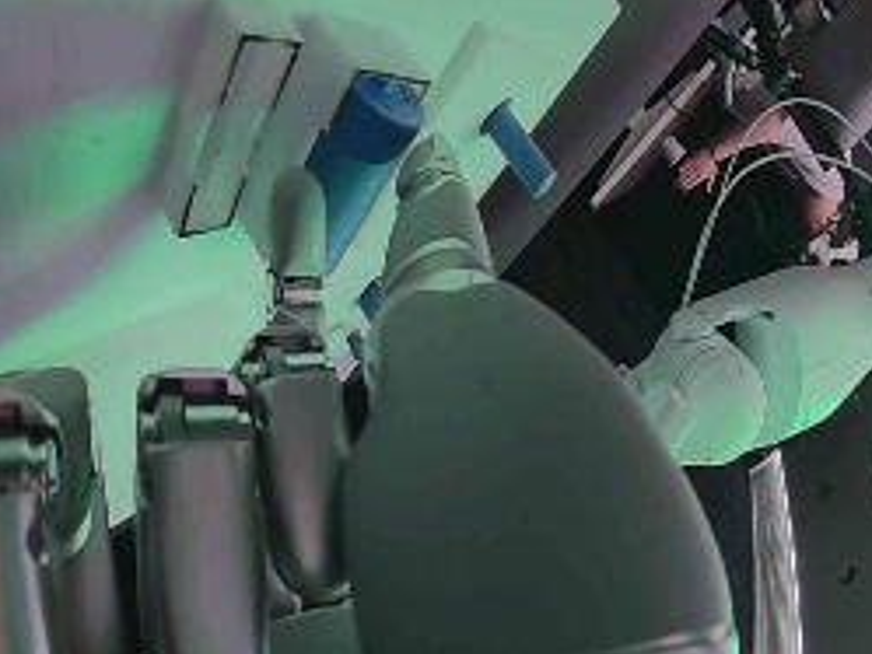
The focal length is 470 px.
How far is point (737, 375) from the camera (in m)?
0.278
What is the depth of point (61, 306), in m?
0.125
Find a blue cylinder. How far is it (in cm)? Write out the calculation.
Position in the image: (362, 159)
Opposite edges: (316, 140), (385, 180)
Apparent size = sqrt((385 - 316)**2 + (180 - 140)**2) = 80 px
Real size ~ 2.2 cm
Distance = focal length * real size / apparent size = 470 * 2.2 / 80 = 12.9 cm
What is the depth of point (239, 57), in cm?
9.4
